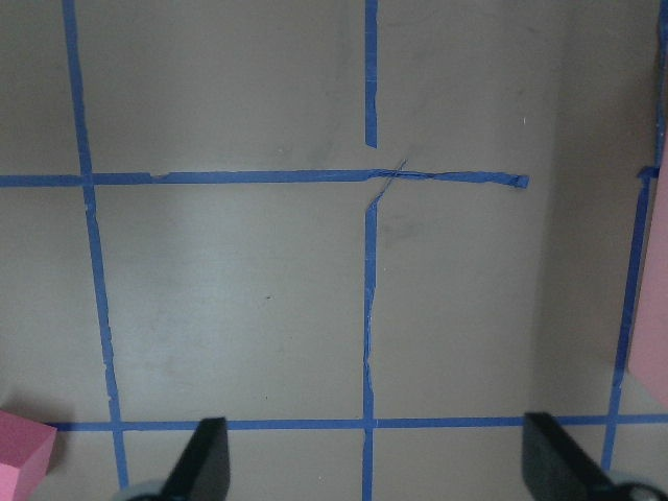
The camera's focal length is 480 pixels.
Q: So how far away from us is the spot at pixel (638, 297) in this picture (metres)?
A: It's 0.440 metres away.
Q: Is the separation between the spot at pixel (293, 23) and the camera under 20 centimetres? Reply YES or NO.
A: NO
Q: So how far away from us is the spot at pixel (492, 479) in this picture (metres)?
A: Depth: 0.482 metres.
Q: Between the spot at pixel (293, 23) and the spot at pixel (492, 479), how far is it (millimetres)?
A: They're about 461 millimetres apart.
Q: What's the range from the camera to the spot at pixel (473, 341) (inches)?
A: Its depth is about 17.7 inches.
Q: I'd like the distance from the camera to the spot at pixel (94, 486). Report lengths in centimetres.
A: Somewhere near 48.3 centimetres.
